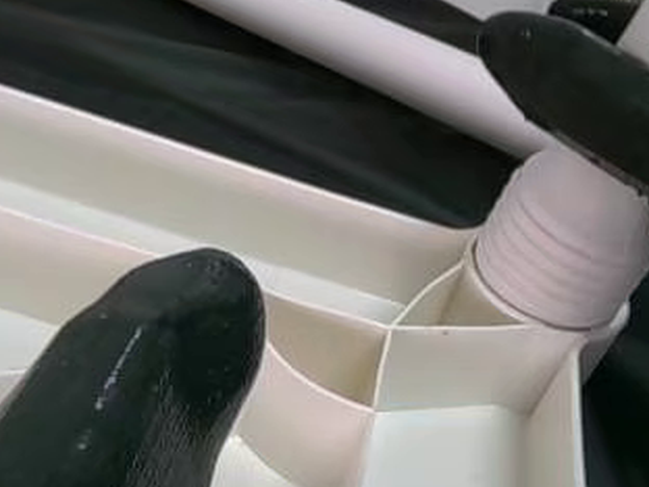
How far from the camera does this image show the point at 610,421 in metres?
0.264

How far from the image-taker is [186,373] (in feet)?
0.259

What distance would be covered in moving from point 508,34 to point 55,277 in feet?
0.440

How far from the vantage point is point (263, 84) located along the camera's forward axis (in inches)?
14.95

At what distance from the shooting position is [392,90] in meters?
0.379

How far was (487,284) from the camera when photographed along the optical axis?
243 millimetres

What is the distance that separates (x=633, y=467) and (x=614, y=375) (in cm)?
3.8

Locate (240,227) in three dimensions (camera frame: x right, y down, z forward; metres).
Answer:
(-0.025, -0.005, 0.258)

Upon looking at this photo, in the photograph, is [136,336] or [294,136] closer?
[136,336]

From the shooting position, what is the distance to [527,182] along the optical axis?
23.5cm

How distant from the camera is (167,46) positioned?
38.6cm

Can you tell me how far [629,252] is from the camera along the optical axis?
0.733ft

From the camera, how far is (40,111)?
246 millimetres

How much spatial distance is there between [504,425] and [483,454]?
0.013 m

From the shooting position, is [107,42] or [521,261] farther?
[107,42]

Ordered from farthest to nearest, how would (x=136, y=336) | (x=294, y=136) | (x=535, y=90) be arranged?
(x=294, y=136)
(x=535, y=90)
(x=136, y=336)

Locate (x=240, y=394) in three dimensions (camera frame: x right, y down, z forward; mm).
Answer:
(-9, 17, 97)

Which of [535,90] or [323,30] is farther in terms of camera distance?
[323,30]

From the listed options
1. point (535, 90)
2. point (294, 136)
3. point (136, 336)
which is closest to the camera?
point (136, 336)

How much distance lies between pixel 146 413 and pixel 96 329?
12 mm

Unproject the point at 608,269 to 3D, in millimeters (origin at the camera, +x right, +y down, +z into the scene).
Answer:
(79, 8, 226)

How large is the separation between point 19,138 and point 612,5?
179mm

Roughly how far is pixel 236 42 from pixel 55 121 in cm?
17.4
